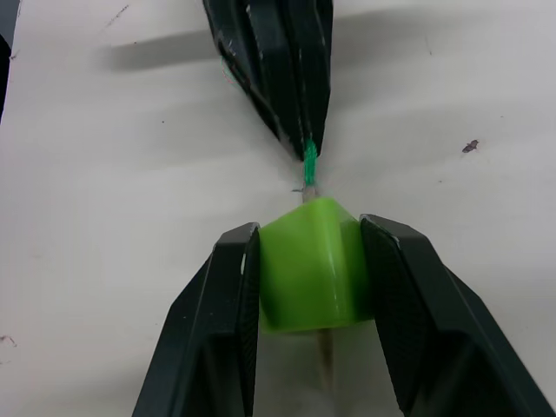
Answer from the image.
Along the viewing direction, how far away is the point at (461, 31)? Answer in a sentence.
The point at (461, 31) is at a depth of 135 mm.
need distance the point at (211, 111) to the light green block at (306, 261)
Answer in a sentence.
The direct distance between the point at (211, 111) and the light green block at (306, 261) works out to 70 mm.
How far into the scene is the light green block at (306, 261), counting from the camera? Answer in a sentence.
Looking through the camera, the light green block at (306, 261) is about 80 mm away.
